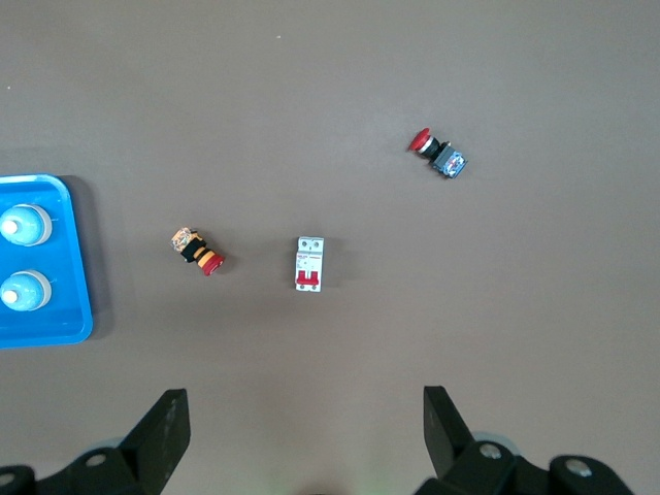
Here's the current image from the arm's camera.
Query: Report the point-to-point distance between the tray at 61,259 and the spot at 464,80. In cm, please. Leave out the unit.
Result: 67.2
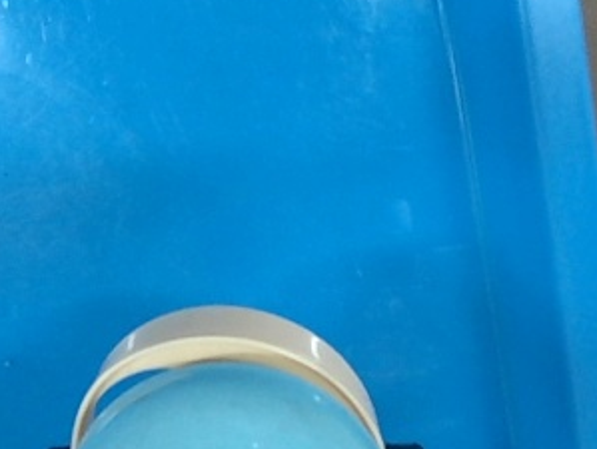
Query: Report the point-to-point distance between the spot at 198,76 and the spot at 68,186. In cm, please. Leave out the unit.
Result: 4.5
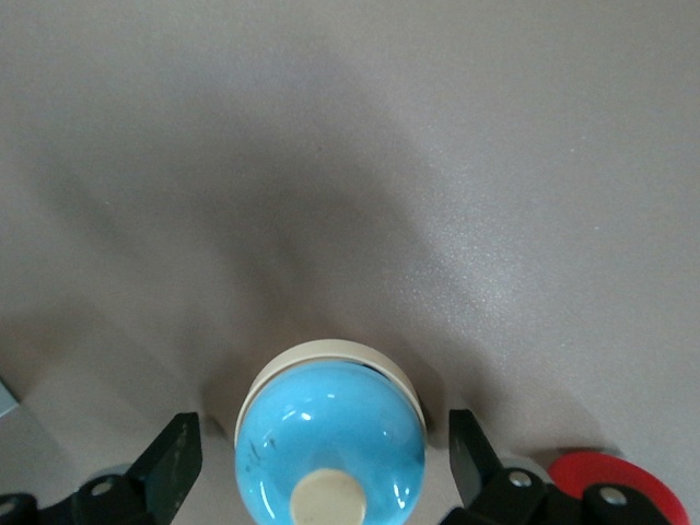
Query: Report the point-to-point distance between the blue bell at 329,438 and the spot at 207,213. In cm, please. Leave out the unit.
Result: 7.9
